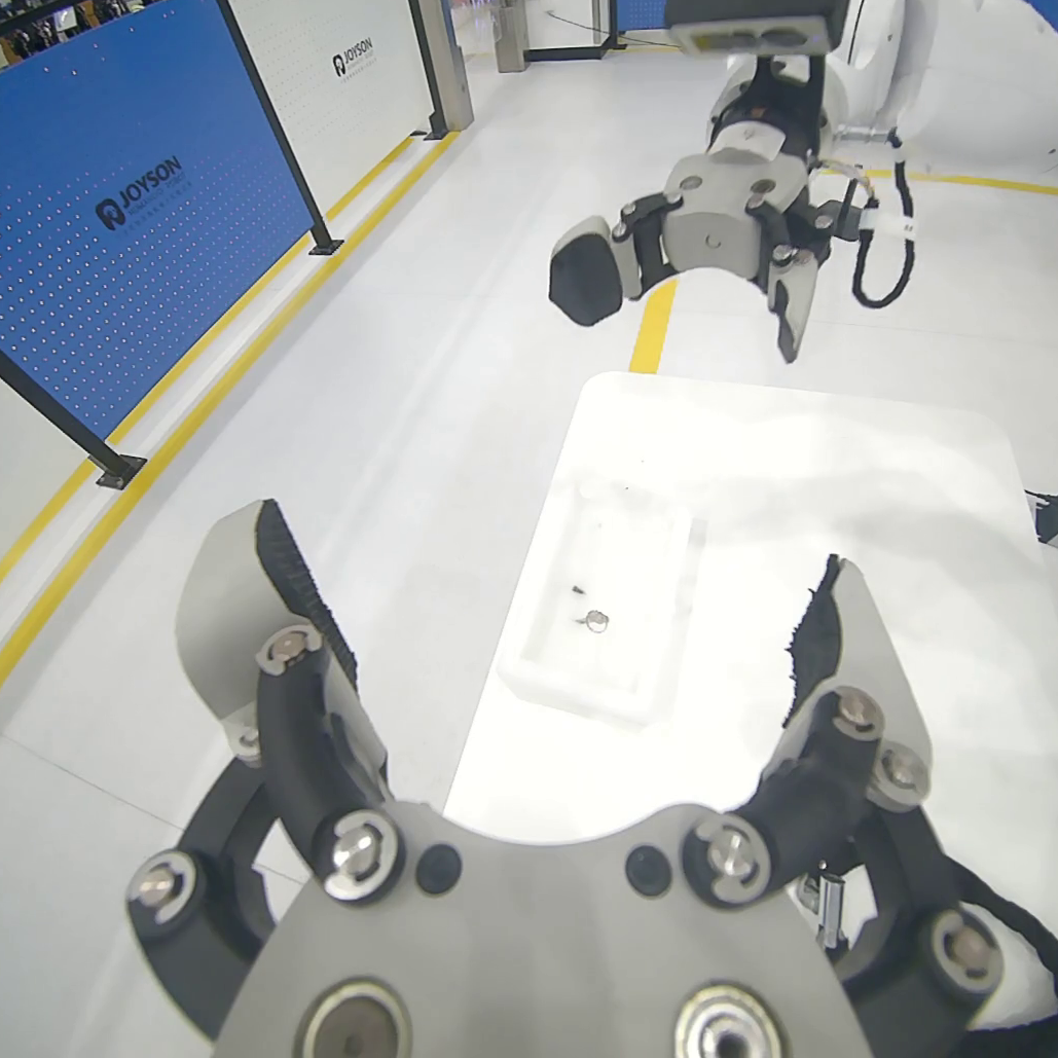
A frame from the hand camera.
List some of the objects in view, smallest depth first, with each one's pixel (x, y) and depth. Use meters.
1. small black part: [439, 868]; 0.060 m
2. small black part: [649, 871]; 0.060 m
3. small black part: [585, 283]; 0.285 m

